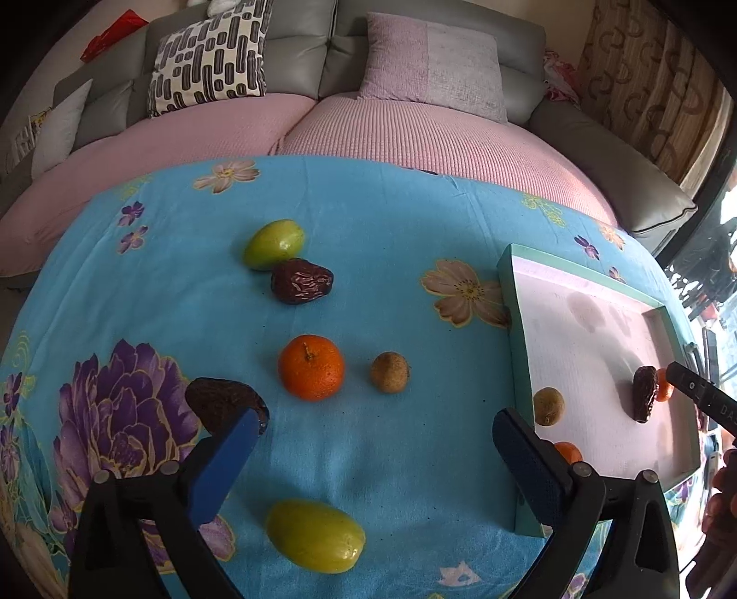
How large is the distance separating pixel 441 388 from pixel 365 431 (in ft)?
0.19

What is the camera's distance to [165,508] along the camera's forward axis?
0.149 feet

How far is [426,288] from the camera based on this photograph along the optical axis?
0.23 meters

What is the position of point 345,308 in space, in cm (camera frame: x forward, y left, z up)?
(20.4, 2.0, 1.2)

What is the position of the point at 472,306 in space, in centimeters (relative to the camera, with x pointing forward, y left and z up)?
(22.2, -8.1, 1.6)

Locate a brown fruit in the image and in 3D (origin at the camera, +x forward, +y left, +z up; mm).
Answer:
[390,372], at (161, -10, -27)

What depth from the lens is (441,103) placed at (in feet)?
1.75

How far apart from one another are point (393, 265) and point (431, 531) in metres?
0.20

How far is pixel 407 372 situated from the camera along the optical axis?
0.17 m

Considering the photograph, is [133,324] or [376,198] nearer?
[133,324]

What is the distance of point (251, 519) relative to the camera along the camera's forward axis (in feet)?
0.40

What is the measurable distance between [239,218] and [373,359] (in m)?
0.19

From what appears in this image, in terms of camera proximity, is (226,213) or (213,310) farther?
(226,213)

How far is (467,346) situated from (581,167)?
0.73 meters

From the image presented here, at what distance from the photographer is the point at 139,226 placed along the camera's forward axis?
224mm

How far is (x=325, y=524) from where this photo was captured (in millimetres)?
106

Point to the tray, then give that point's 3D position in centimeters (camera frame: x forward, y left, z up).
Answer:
(516, 332), at (18.7, -10.4, -0.5)

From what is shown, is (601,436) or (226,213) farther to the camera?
(226,213)

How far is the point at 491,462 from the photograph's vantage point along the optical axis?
155 millimetres
